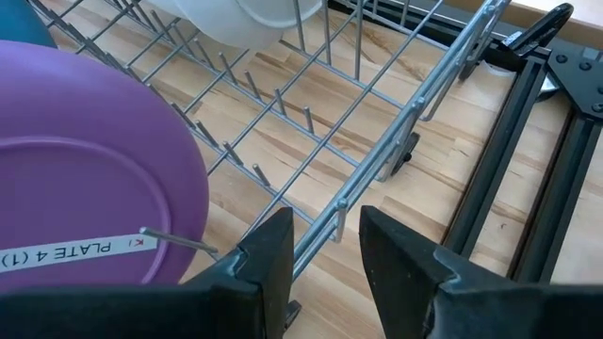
What would it take, sideways and vertically, for the arm to point at the purple plate at pixel (85, 169)?
=> The gripper is lined up with the purple plate at pixel (85, 169) once it moves 0.116 meters left and 0.003 meters up.
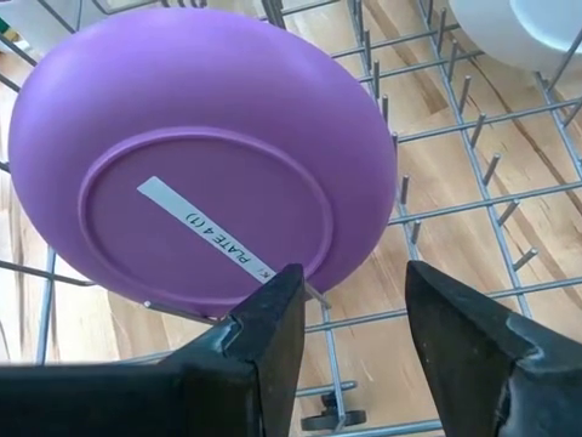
What would it take, sideways and vertically, for the arm to point at the purple plate at pixel (200, 165)?
=> The gripper is lined up with the purple plate at pixel (200, 165) once it moves 0.061 meters left and 0.019 meters up.
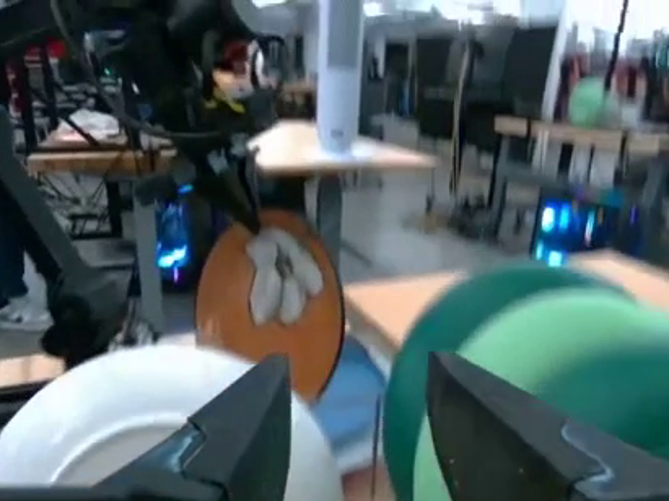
What would it take, sideways and vertically, for the arm to point at the white plate at pixel (118, 430)?
=> The gripper is lined up with the white plate at pixel (118, 430) once it moves 0.118 meters left and 0.117 meters down.
